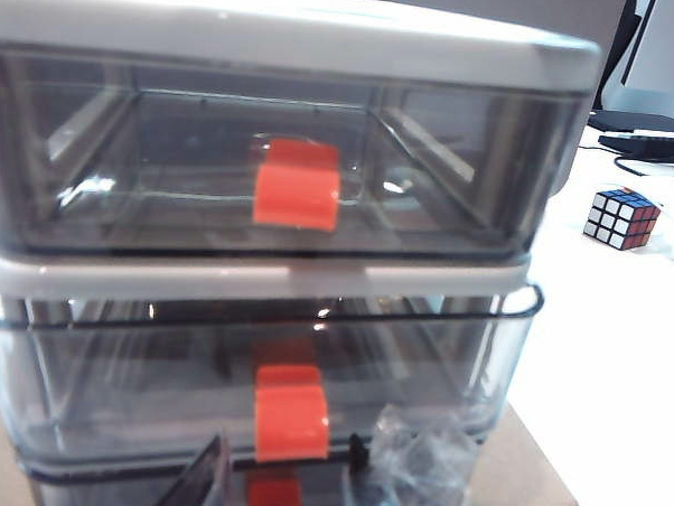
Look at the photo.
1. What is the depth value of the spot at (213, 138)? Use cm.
The spot at (213, 138) sits about 10.6 cm away.
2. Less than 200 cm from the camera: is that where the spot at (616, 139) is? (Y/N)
Y
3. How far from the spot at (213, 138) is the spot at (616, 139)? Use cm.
Close to 109.3 cm.
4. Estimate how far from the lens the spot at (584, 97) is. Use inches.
Its depth is about 4.4 in.
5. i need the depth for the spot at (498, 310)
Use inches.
5.4 in or so.
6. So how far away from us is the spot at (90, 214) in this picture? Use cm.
About 10.7 cm from the camera.
